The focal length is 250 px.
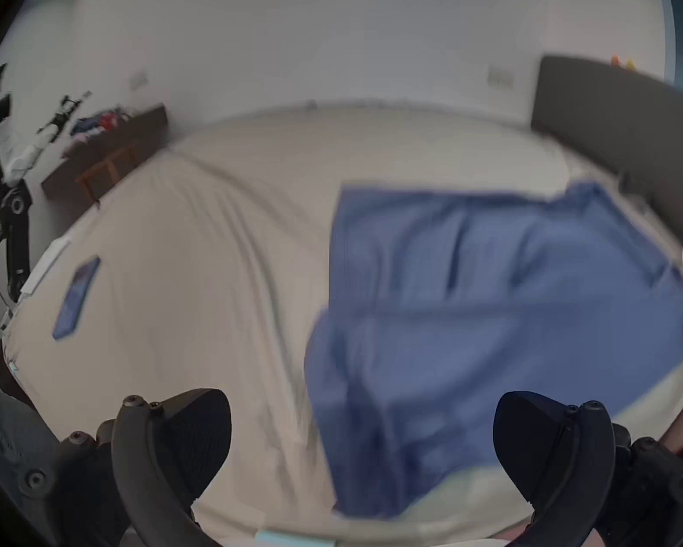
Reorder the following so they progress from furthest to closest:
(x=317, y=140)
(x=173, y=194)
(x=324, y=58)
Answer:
(x=324, y=58) → (x=317, y=140) → (x=173, y=194)

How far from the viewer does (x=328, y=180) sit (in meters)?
0.412

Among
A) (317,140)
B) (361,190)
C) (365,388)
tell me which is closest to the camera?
(365,388)

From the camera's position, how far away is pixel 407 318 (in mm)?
207

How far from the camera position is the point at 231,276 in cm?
26.3

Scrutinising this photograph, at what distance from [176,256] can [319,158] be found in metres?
0.350

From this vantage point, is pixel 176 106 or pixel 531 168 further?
pixel 176 106

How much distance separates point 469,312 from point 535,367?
0.082 metres

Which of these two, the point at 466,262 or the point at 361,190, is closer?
the point at 466,262

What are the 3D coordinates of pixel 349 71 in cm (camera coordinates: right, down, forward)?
(1.6, -104.3, 99.5)

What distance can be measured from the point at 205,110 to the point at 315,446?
1698 millimetres

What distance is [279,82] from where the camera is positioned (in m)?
1.045

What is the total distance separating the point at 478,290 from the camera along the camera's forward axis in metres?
0.222

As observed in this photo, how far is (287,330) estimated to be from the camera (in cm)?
21.4

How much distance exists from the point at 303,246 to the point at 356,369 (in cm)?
16.1

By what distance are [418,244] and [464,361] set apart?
144 mm

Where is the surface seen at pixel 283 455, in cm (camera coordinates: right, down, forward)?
(-4.5, 13.0, 14.4)

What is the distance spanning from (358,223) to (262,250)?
125mm

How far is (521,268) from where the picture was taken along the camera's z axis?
233 mm

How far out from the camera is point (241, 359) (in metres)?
0.197

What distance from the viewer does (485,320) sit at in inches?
7.59

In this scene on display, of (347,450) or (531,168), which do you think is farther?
(531,168)

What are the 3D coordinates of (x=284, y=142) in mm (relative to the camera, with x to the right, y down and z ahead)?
(-166, -367, 621)
